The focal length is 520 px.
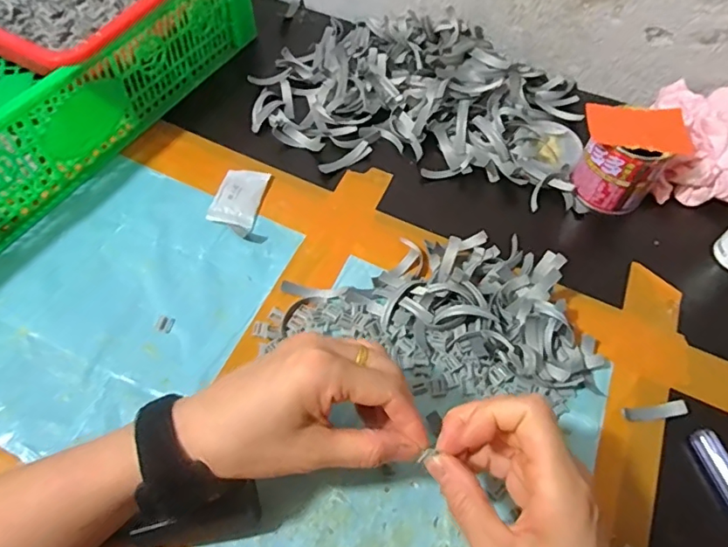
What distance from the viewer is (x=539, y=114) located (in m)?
0.519

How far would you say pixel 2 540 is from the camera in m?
0.264

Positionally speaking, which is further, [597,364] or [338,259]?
[338,259]

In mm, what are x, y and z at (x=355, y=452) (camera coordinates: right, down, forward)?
(-4, 93, 272)

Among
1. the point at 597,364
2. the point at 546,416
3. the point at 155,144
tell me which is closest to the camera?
the point at 546,416

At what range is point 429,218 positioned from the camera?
0.473 m

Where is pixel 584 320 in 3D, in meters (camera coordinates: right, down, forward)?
(0.176, 0.037, 0.415)

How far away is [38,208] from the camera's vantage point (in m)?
0.453

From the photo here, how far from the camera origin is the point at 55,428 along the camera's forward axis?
0.351 meters

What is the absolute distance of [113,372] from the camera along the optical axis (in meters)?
0.373

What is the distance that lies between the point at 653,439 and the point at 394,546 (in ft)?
0.640

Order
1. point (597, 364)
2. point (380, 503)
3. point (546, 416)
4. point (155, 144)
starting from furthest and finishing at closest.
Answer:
1. point (155, 144)
2. point (597, 364)
3. point (380, 503)
4. point (546, 416)

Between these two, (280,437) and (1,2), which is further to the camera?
(1,2)

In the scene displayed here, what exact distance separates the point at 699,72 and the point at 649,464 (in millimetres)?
386

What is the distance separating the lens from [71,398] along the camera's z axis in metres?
0.363

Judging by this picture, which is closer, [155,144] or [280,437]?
[280,437]

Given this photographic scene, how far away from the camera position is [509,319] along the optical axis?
15.53 inches

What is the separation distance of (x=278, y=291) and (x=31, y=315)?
18.5cm

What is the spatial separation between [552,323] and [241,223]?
0.265 meters

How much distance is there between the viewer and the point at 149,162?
48.8 cm

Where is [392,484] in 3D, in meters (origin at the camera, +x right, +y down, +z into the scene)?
(0.019, 0.139, 0.342)

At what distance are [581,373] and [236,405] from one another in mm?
255

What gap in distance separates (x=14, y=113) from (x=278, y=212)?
0.208 m
